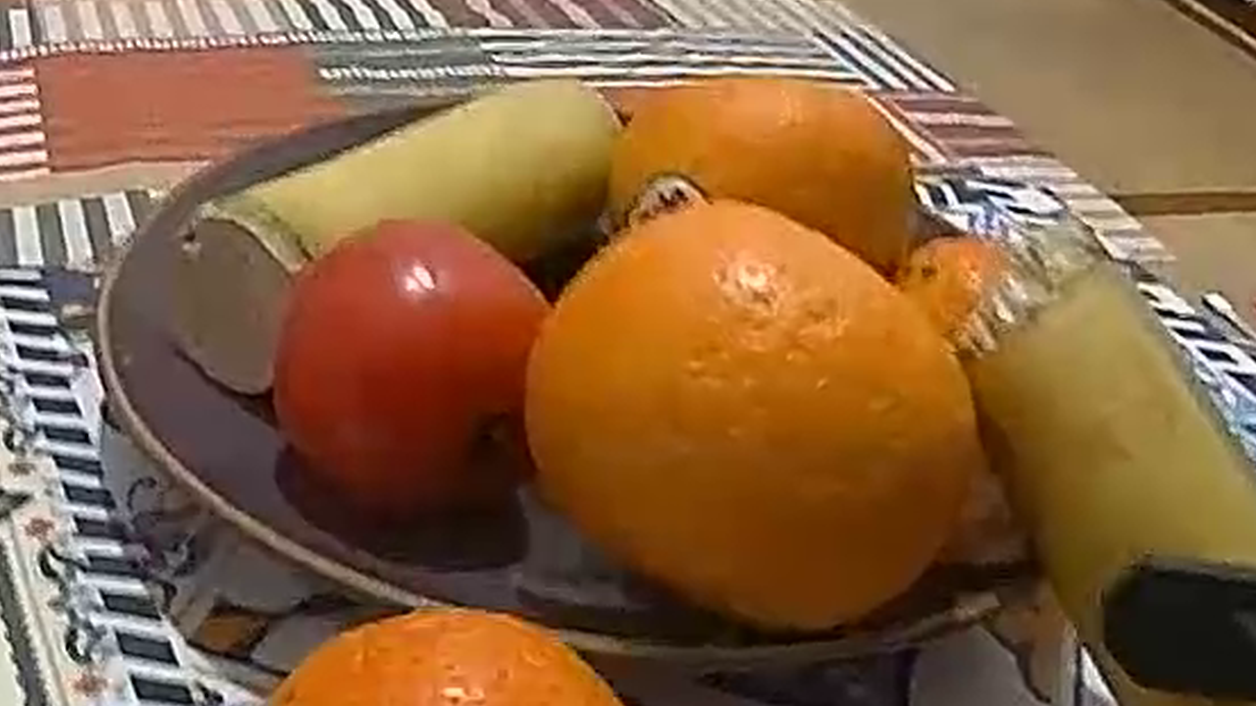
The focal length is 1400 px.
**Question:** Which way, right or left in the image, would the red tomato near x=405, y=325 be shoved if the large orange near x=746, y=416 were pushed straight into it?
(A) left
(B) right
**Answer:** A

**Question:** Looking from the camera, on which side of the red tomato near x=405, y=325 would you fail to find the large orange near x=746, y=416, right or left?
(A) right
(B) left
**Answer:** B

